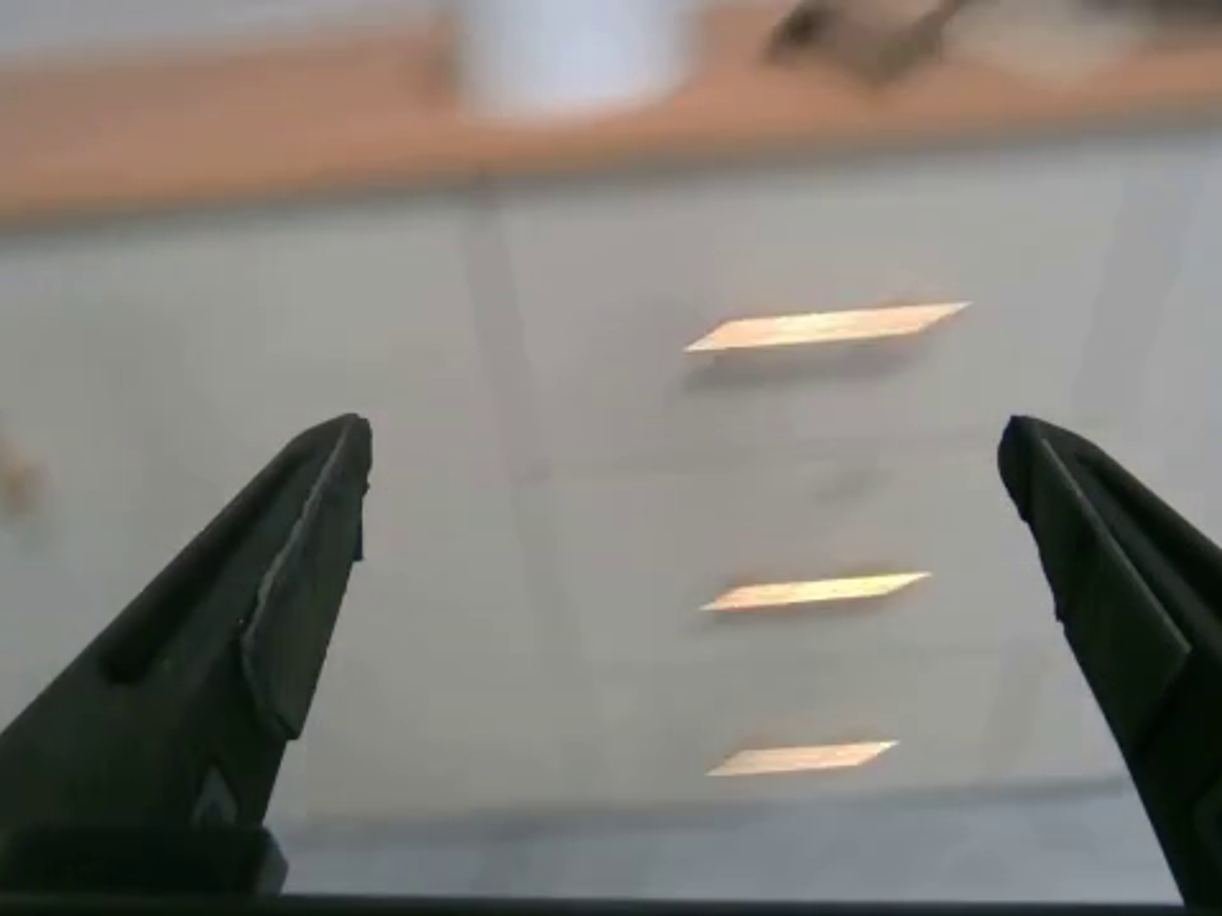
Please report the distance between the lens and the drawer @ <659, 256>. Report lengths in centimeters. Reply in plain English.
Seen from the camera, the drawer @ <659, 256> lies at a depth of 50.7cm.
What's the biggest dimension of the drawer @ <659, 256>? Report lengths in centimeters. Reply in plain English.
A ruler laid along the drawer @ <659, 256> would read about 36.9cm.
